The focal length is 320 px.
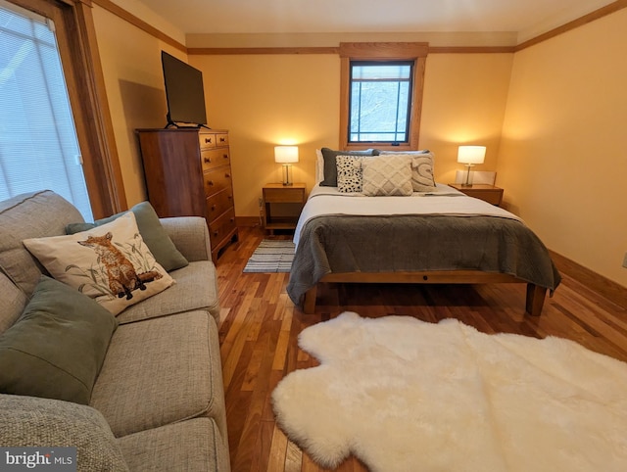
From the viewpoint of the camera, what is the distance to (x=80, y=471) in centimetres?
51

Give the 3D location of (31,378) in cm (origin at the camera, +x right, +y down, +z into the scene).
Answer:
(-71, 36, 80)

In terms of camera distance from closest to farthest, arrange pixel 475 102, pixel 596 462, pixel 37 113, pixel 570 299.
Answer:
pixel 596 462
pixel 37 113
pixel 570 299
pixel 475 102

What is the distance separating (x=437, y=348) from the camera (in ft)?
5.97

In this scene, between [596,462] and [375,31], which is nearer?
[596,462]

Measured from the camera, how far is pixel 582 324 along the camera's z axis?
2.08m

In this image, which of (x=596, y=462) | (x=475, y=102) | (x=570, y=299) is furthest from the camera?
(x=475, y=102)

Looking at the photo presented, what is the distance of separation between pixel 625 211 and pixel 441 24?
252cm

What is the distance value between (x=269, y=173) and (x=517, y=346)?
10.6 ft

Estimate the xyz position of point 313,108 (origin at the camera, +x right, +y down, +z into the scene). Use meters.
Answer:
(0.01, -1.57, 3.89)

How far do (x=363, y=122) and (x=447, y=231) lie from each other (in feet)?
8.03

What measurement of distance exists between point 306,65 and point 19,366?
12.6 feet

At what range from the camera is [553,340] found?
6.19 feet

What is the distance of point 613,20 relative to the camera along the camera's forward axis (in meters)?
2.40

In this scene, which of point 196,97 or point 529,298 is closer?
point 529,298

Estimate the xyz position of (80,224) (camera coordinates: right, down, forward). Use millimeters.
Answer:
(-1104, -53, 1500)

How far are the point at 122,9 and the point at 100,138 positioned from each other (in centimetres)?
112

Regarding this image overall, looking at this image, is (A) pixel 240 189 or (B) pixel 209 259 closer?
(B) pixel 209 259

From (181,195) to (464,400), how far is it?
8.44 feet

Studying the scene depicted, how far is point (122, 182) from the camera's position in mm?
2510

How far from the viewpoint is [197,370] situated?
3.44ft

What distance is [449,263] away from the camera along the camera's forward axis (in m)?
2.12

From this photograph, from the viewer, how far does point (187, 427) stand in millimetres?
862
